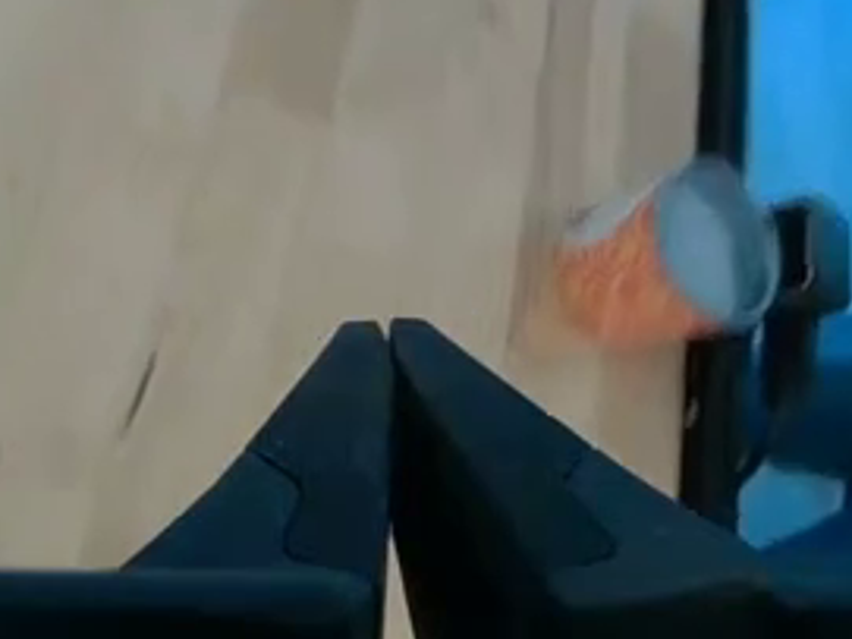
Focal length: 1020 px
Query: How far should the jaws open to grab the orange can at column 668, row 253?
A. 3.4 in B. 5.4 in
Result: A
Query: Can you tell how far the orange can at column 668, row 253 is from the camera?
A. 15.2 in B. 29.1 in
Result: A
